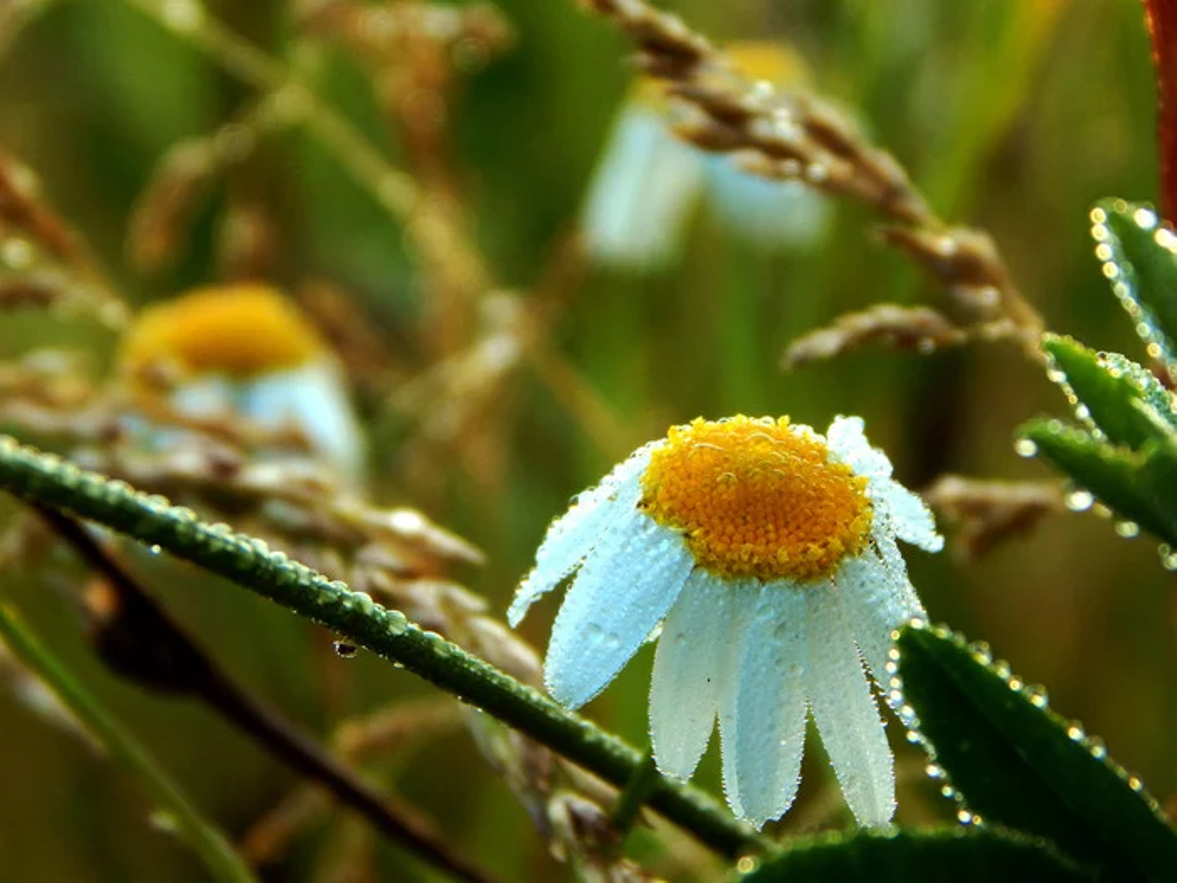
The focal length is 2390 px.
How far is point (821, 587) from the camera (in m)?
0.093
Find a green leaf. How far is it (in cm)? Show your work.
Position in the image: (1029, 762)
Endpoints: (898, 648), (1171, 877)
Size in the image = √((1171 - 898)² + (877 - 648)²) = 356 px
Actual size ≈ 1.2 cm
Depth = focal length · actual size / size in the image = 2390 · 1.2 / 356 = 8.1 cm
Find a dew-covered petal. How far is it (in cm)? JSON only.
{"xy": [764, 700], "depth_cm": 9.2}
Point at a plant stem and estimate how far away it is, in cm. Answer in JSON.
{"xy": [636, 794], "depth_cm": 9.1}
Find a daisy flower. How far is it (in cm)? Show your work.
Position in the image: (744, 599)
Endpoints: (636, 451), (891, 814)
Size in the image = √((891 - 636)² + (814 - 451)²) = 444 px
Actual size ≈ 1.7 cm
Depth = focal length · actual size / size in the image = 2390 · 1.7 / 444 = 9.2 cm
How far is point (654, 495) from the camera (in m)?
0.094
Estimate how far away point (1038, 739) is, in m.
0.078
